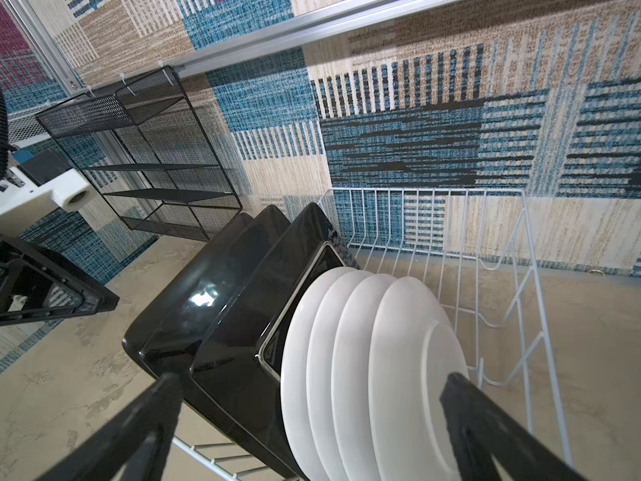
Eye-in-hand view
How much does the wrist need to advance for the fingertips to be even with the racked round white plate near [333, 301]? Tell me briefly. Looks like 138 mm.
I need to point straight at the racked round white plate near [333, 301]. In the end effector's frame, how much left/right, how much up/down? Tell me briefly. It's 18 mm right and 74 mm down.
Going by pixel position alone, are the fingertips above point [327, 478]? Yes.
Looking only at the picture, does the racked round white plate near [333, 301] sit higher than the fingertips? Yes.
